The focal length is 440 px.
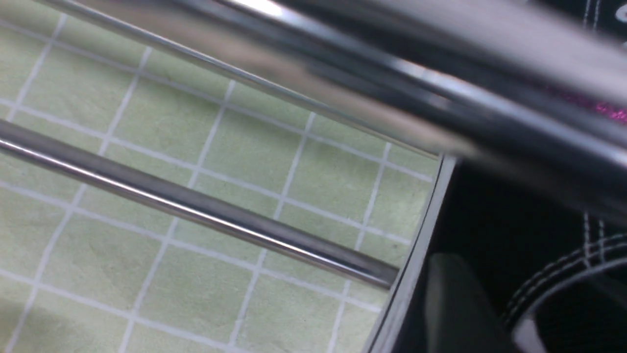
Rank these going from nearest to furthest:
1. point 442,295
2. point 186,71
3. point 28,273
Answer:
1. point 442,295
2. point 28,273
3. point 186,71

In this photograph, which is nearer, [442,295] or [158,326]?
[442,295]

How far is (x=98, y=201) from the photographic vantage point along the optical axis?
23.0 centimetres

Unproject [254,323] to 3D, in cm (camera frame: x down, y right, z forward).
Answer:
(7.1, -3.5, 22.7)

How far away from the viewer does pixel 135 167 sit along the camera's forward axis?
237 millimetres

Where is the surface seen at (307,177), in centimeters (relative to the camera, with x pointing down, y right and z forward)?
(-0.4, -0.8, 24.9)

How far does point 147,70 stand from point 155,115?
2.7cm

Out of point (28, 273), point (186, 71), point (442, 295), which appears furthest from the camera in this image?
point (186, 71)

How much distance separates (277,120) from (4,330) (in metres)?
0.17

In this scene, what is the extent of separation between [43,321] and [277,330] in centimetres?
11.3

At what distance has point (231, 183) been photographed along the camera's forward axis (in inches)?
9.53

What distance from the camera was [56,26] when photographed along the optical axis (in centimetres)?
24.6

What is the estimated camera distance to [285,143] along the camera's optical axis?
0.824 feet

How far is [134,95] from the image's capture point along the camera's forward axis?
0.24 metres

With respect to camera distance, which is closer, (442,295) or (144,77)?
(442,295)

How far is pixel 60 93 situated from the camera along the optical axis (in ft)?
0.79

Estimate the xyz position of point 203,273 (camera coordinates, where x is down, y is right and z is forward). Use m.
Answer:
(0.046, -0.061, 0.228)

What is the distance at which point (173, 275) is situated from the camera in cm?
22.6

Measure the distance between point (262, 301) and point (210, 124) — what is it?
0.10 m

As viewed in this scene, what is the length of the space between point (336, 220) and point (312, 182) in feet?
0.08

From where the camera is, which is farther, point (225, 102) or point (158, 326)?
point (225, 102)

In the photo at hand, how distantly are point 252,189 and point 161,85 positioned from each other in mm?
77

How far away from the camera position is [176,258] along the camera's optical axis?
8.97 inches
